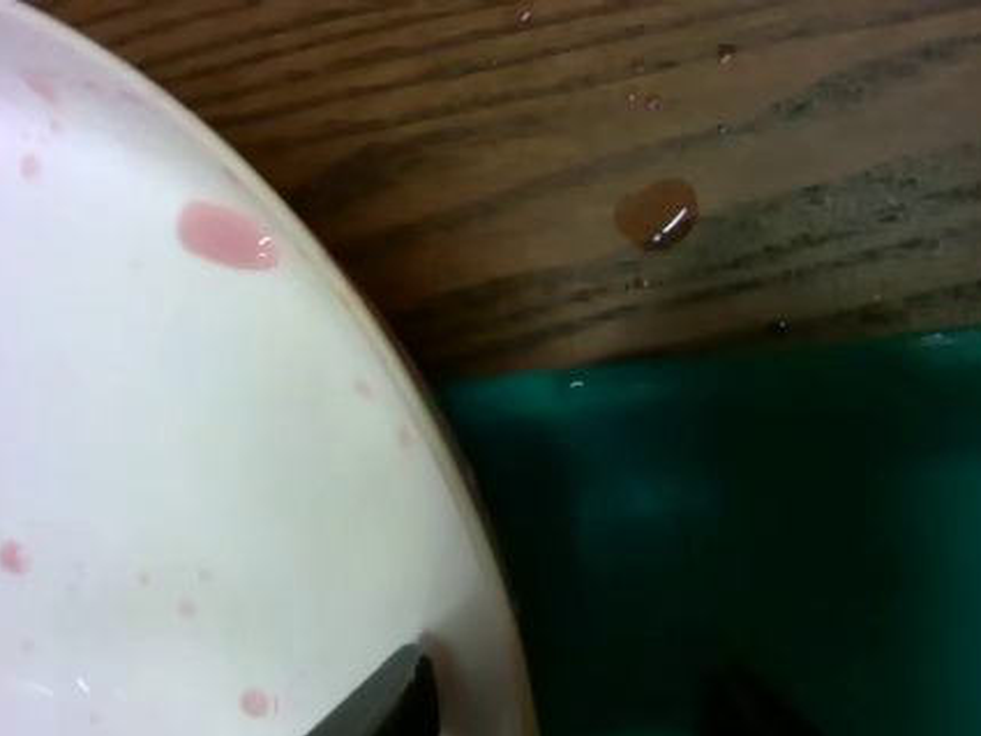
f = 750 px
The droplet measures one centimetre across.
The real-world distance between the tray near (940, 531) and the droplet near (661, 213) is approximately five centimetres.
